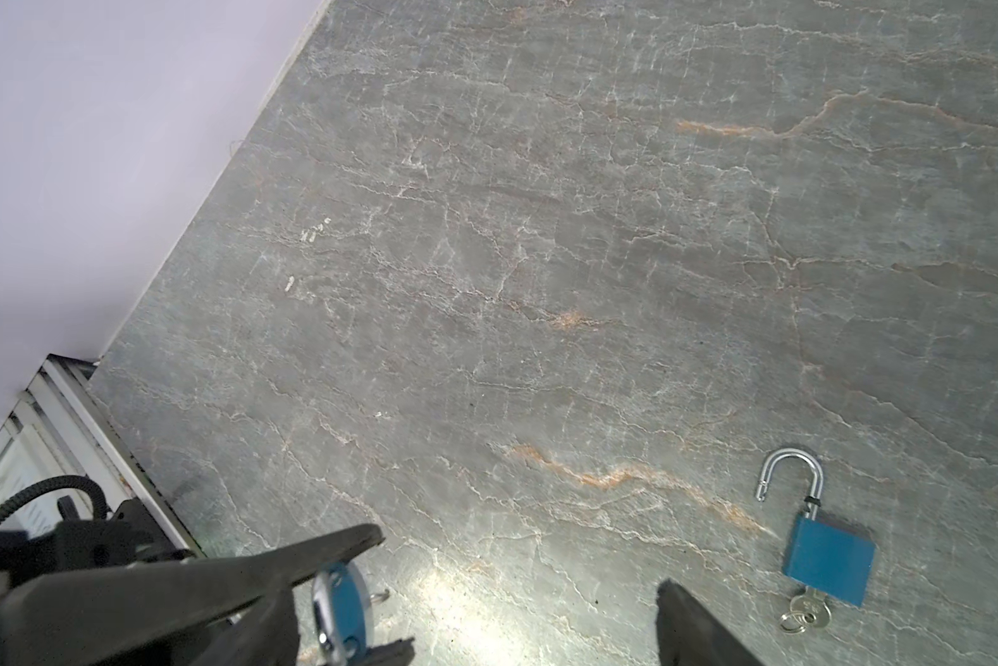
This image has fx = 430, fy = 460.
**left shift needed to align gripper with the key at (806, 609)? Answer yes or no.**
No

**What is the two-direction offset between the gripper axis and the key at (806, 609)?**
It's 19.6cm right and 14.6cm down in the gripper's frame.

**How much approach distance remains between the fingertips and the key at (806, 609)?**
10.0cm along the approach axis.

